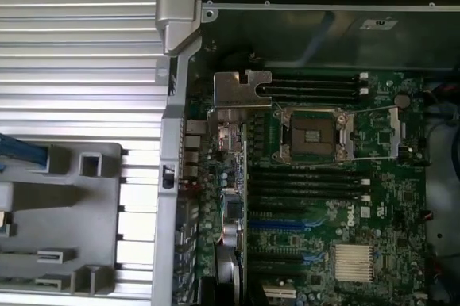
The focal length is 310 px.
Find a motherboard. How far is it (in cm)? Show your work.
Location: (337, 214)
Edge pixels: (196, 185), (424, 192)
Apparent size = sqrt((424 - 196)^2 + (192 - 185)^2) = 228 px
True size: about 29.0 cm
Distance = focal length * true size / apparent size = 310 * 29.0 / 228 = 39.4 cm
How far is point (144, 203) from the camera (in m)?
0.436
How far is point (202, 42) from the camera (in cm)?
28.8
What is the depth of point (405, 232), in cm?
38.9
